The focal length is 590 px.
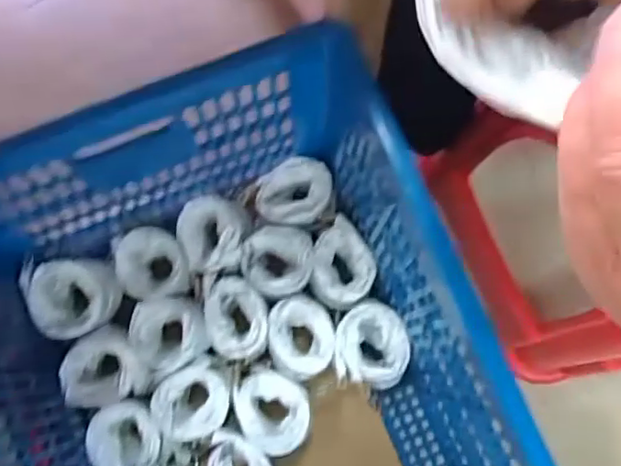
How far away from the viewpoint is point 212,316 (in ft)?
2.612

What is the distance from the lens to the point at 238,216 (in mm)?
806

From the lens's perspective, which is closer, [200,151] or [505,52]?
[505,52]

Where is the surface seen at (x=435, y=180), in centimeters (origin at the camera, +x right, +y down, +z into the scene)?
(18.0, -7.6, 85.3)

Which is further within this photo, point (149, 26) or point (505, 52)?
point (149, 26)

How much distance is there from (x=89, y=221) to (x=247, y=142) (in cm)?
23.2

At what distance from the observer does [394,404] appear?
0.888 m

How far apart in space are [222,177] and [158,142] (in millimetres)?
189

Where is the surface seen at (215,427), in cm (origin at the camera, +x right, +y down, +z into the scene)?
(-12.4, 25.3, 76.9)

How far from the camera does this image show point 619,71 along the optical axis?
13.1cm

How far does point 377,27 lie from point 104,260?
1.728 feet

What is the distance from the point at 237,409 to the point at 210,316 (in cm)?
12.7

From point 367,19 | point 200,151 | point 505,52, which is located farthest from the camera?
point 200,151

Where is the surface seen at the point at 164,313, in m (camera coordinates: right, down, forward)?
(-0.201, 0.111, 0.816)

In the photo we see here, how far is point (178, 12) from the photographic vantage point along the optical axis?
1.027m

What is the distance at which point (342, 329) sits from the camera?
805 mm

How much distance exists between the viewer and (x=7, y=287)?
2.472 ft

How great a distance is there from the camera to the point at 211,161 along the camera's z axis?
2.455 ft

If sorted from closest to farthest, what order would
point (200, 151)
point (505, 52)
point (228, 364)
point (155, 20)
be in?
point (505, 52), point (200, 151), point (228, 364), point (155, 20)

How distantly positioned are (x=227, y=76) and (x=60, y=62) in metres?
0.575

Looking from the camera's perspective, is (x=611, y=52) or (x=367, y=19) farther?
(x=367, y=19)

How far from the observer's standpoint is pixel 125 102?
1.794 ft

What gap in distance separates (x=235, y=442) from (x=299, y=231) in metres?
0.295
